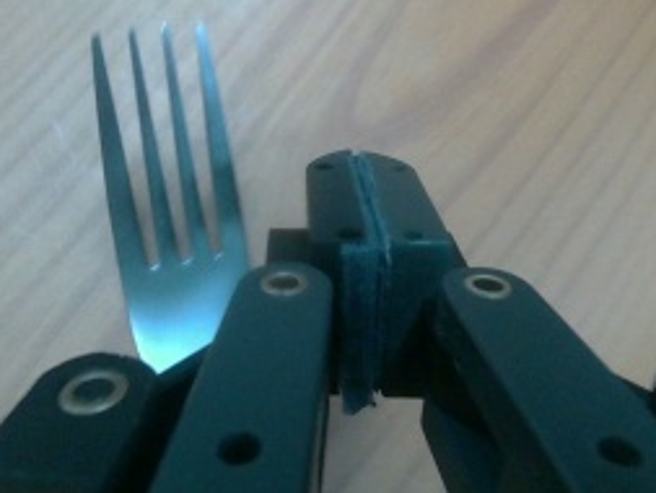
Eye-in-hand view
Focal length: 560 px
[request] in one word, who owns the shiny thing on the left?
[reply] unknown
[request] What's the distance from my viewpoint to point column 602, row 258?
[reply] 132 millimeters.
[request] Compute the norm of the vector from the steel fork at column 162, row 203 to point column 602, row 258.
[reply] 99 millimeters.
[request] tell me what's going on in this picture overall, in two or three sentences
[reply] a metal fork is lying on a light wood-grain surface, with its tines pointing toward the top of the photo. a dark gripper reaches in from the bottom, with its jaws closed together to the right of the fork. the gripper covers the lower part of the fork.
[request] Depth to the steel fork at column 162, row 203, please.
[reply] 106 millimeters.
